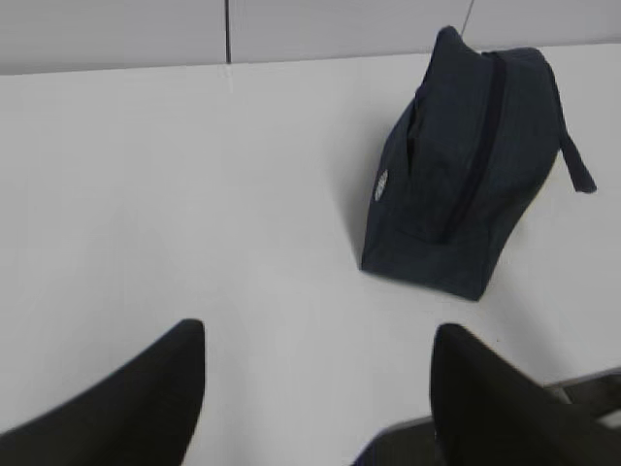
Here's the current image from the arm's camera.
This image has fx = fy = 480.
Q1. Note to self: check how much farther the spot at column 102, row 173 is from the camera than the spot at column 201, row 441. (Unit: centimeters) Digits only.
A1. 19.0

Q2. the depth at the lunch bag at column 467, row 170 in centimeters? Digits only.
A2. 34.6

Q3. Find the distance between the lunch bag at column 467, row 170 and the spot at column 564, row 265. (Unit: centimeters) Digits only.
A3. 22.0

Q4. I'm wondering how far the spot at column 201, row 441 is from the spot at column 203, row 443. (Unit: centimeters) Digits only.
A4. 0.2

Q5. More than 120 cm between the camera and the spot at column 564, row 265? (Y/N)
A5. N

